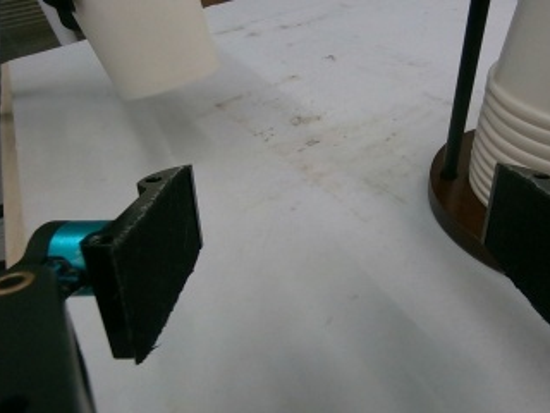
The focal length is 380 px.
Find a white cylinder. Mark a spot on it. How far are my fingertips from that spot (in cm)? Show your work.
Where the fingertips would meet: pixel (341, 227), depth ~ 11.2 cm
White cylinder: pixel (150, 38), depth ~ 17.9 cm
Ahead = object depth - fingertip depth = 17.9 - 11.2 = 6.7 cm
Right of the fingertips ~ -8.7 cm
Down from the fingertips ~ -8.7 cm
Distance = sqrt(ahead**2 + right**2 + down**2) = sqrt(6.7**2 + (-8.7)**2 + (-8.7)**2) = 14.0 cm
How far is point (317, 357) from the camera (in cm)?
13.0
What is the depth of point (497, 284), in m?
0.143
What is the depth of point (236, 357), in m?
0.133
